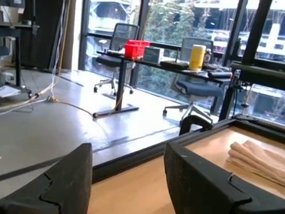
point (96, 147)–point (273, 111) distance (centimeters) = 224
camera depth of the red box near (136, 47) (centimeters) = 261
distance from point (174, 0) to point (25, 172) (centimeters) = 330
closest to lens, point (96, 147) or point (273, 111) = point (96, 147)
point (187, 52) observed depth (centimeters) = 289
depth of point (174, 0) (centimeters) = 389
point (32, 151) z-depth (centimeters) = 199
